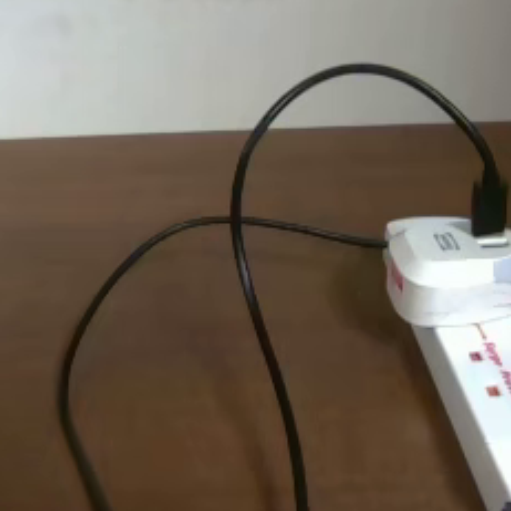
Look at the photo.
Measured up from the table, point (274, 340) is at 0.000m.
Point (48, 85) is 0.048m above the table.
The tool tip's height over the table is 0.167m.
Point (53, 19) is 0.103m above the table.
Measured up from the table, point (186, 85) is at 0.042m.
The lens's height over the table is 0.245m.
